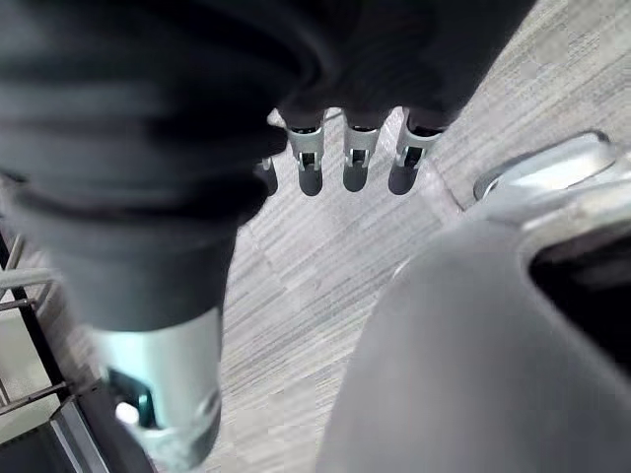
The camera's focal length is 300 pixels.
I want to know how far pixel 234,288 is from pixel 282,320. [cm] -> 16.2 cm
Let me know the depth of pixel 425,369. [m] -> 0.091 m
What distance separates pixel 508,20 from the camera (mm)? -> 65 mm
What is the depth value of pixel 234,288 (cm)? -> 79.0 cm
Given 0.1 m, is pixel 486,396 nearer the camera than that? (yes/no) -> yes
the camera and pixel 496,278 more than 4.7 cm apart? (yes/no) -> yes
